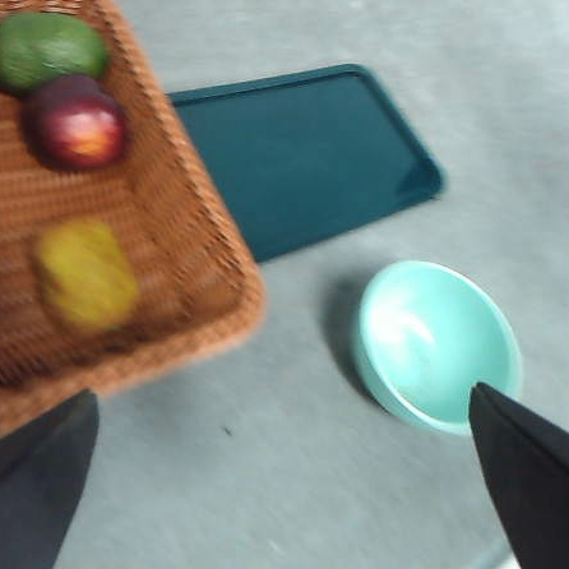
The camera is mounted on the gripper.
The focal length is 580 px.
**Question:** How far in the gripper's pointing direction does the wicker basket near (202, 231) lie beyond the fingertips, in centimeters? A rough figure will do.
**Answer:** 26

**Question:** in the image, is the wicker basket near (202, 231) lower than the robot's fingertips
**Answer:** No

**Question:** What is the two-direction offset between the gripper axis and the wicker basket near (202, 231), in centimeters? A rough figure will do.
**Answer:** 6 to the left, 4 down

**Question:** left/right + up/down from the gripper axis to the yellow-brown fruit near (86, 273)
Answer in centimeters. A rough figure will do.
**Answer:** 11 to the left, 5 down

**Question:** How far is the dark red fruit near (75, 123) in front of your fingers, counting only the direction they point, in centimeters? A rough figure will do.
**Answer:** 27

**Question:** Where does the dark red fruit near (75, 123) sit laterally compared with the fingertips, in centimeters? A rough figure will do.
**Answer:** 13 to the left

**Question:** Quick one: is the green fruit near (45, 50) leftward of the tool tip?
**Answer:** Yes

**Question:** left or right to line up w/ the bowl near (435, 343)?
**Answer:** right

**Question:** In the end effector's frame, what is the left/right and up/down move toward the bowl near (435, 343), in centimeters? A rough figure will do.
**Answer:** 12 to the right, 15 down

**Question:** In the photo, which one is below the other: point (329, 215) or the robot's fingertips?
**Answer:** The robot's fingertips

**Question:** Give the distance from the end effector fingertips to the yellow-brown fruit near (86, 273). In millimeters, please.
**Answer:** 235

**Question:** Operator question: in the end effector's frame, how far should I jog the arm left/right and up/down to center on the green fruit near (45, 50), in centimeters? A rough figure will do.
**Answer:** 16 to the left, 7 up

